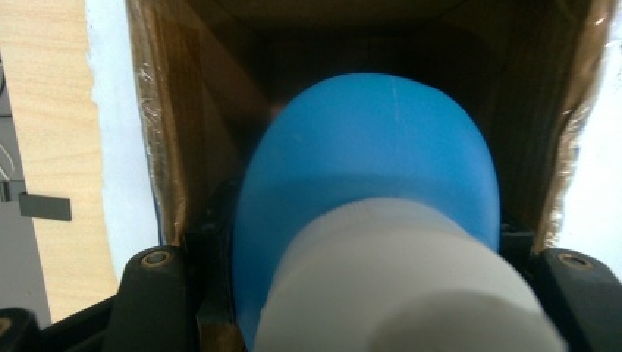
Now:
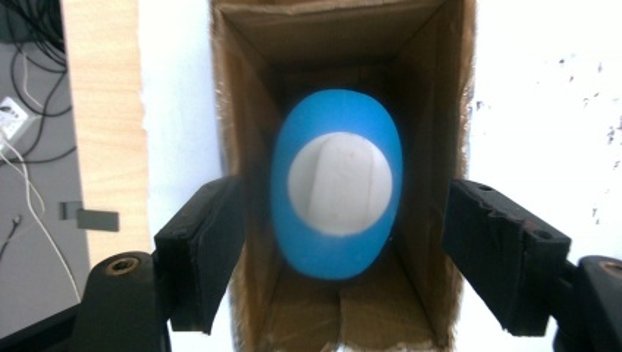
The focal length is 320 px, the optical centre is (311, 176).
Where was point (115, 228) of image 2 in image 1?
[66, 216]
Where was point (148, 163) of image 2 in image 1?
[102, 144]
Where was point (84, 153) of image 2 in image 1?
[23, 126]
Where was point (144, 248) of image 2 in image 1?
[102, 240]
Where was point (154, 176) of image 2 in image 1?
[109, 161]
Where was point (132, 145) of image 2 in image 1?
[83, 120]
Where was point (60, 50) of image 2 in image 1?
out of view
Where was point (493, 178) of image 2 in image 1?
hidden
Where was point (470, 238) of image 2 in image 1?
on the gripper
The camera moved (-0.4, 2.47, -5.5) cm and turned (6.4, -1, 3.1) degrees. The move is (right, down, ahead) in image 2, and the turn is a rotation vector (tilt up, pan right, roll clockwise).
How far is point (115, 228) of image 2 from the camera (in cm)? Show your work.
Same point in image 1: (66, 216)
Lens distortion: small
With the camera's turn undone = (66, 216) rotated by (-6.4, 1, -3.1) degrees = (73, 265)
Disparity in x = 73 − 115 = -42 px
Pixels from centre = 73 − 311 = -238 px
Depth = (focal length × move right − pixels from centre × move ahead) / disparity = (320 × (-0.4) − (-238) × (-5.5)) / (-42) = (-128 − 1309) / (-42) = -1437 / (-42) = 34.2 cm
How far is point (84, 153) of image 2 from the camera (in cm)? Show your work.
Same point in image 1: (23, 126)
Lens distortion: small
With the camera's turn undone = (23, 126) rotated by (-6.4, 1, -3.1) degrees = (34, 178)
Disparity in x = 34 − 84 = -50 px
Pixels from centre = 34 − 311 = -277 px
Depth = (focal length × move right − pixels from centre × move ahead) / disparity = (320 × (-0.4) − (-277) × (-5.5)) / (-50) = (-128 − 1523.5) / (-50) = -1651.5 / (-50) = 33.0 cm
